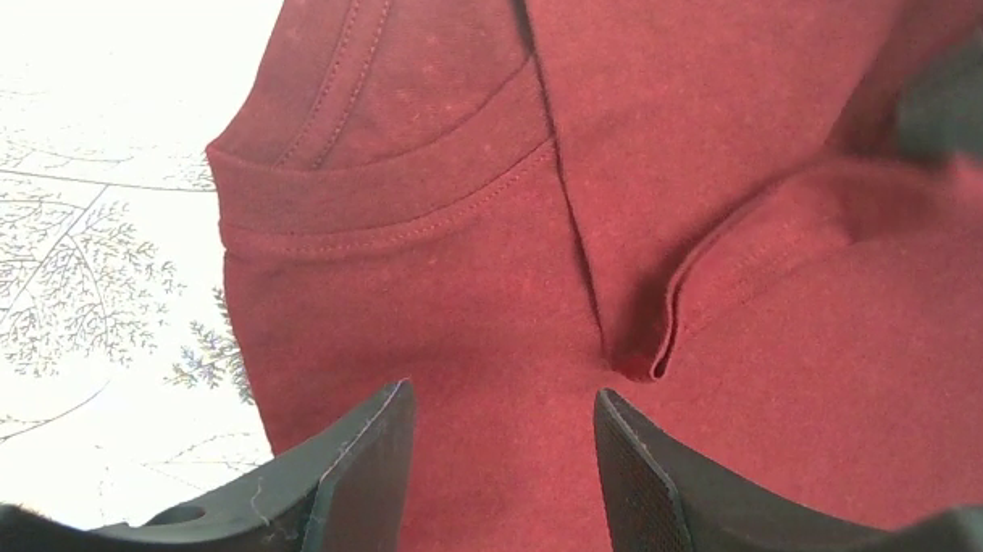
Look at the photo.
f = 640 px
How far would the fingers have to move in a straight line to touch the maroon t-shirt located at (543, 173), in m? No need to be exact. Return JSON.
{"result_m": 0.08}
